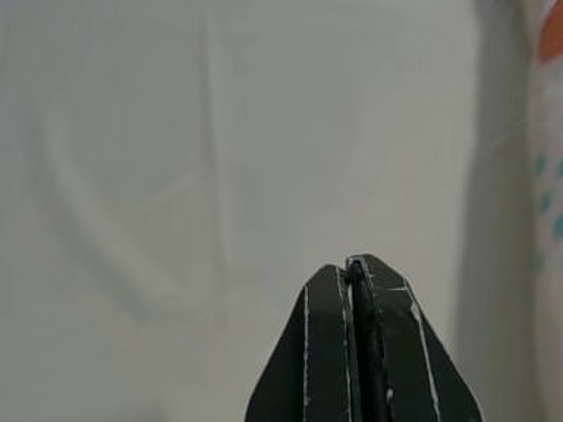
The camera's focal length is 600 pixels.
Depth reading at the spot at pixel [115, 223] in centimetres? Answer in JSON. -> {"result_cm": 47.3}
Judge whether the spot at pixel [443, 301] lies more than 20 centimetres away from the camera. Answer in JSON. -> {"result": true}
Using depth, how far is the spot at pixel [486, 122] from the spot at pixel [115, 223] in centimetres? Answer in JSON. -> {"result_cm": 29.7}
What is the depth value of the spot at pixel [389, 331] in centimetres? Answer in JSON. -> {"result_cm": 8.0}
Find the distance between the spot at pixel [266, 415] and the spot at pixel [65, 113]. Use centimetres. Answer in JSON. -> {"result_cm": 54.7}
Compared with the spot at pixel [188, 365], is the spot at pixel [266, 415] farther from the camera? Answer in JSON. -> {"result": false}
So how far away from us is the spot at pixel [486, 122] in this picture in centimetres? Answer in JSON. -> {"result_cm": 45.2}
Give me the depth of the spot at pixel [65, 113]. Use centimetres. Answer in JSON. -> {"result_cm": 56.9}
